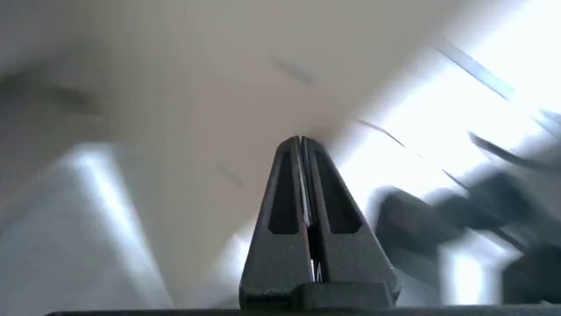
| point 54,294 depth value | 56 centimetres |
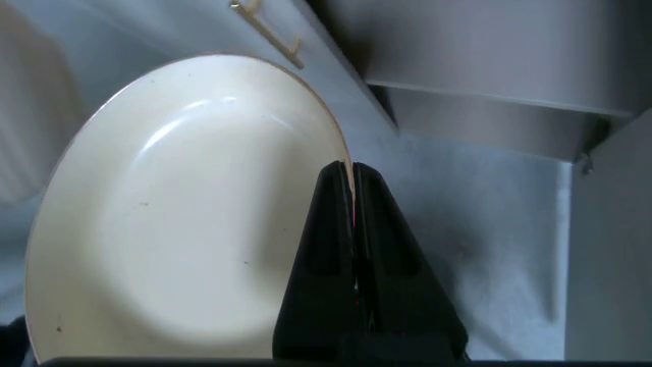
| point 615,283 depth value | 42 centimetres |
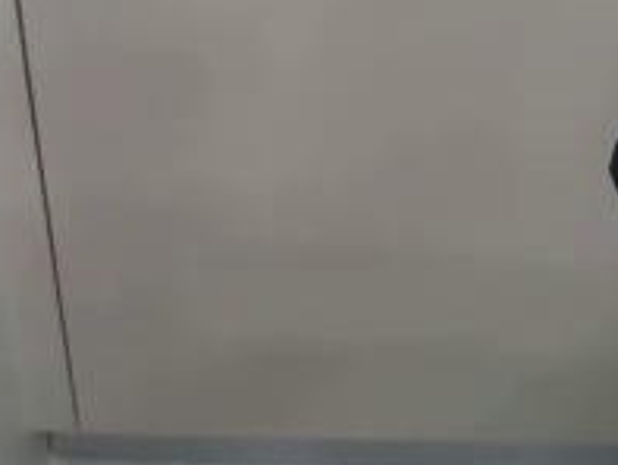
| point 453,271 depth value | 64 centimetres |
